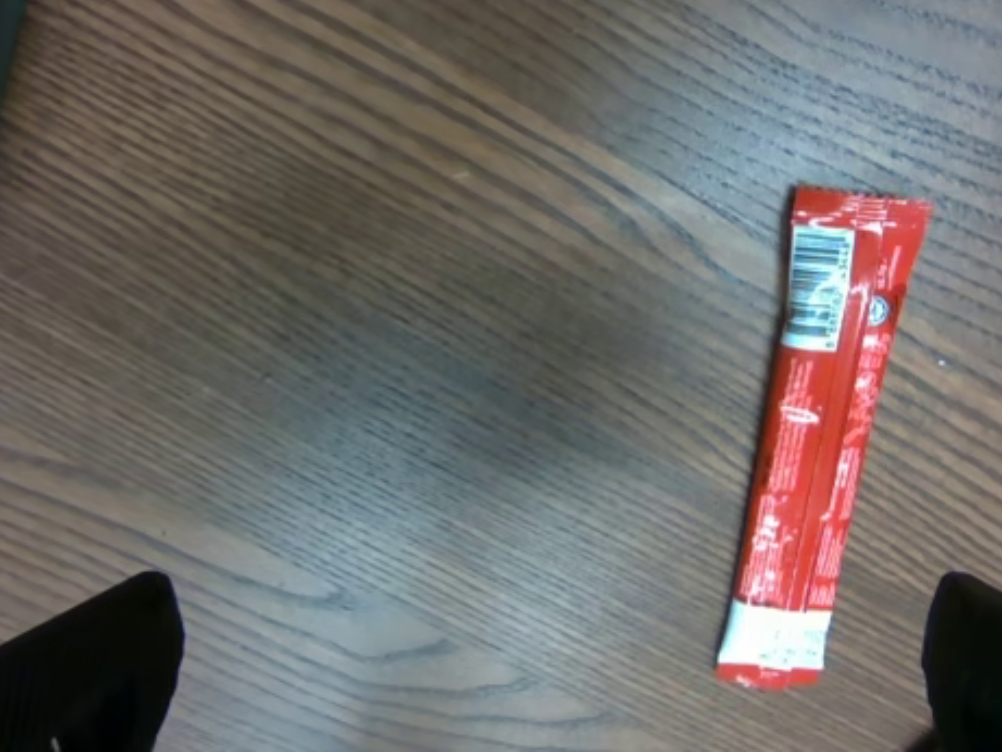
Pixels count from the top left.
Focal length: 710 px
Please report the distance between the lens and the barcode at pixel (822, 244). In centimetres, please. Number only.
18.7
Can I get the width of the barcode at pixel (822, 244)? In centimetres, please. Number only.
1.5
